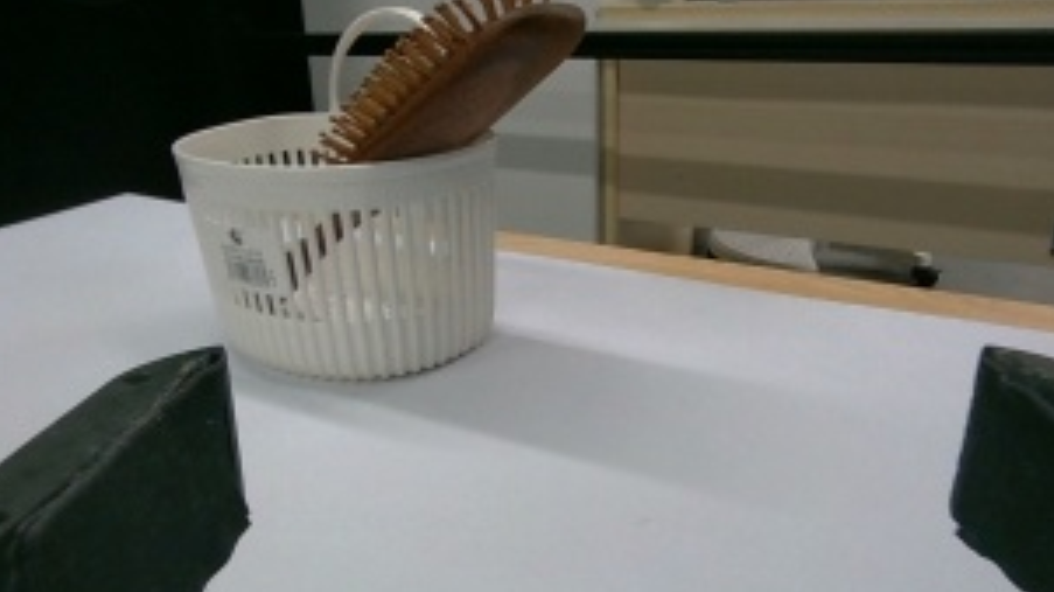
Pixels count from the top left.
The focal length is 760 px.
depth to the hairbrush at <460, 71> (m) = 0.284
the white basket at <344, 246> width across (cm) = 13.2
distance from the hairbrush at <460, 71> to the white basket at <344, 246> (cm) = 8.6
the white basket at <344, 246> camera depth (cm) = 31.5
